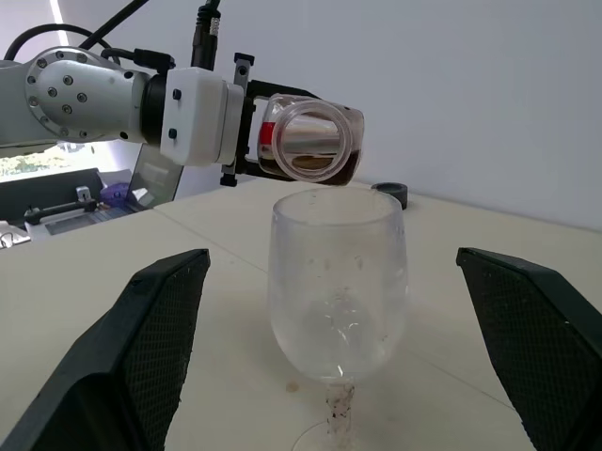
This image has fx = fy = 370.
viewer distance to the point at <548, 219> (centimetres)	52.5
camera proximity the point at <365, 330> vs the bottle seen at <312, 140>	point at <365, 330>
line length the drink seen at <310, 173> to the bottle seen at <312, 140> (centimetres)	1.7
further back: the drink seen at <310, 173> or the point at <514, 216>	point at <514, 216>
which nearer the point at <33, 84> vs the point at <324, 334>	point at <324, 334>
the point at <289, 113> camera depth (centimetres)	18.5
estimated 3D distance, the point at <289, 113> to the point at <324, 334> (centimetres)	10.8
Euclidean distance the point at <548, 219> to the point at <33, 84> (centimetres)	60.8
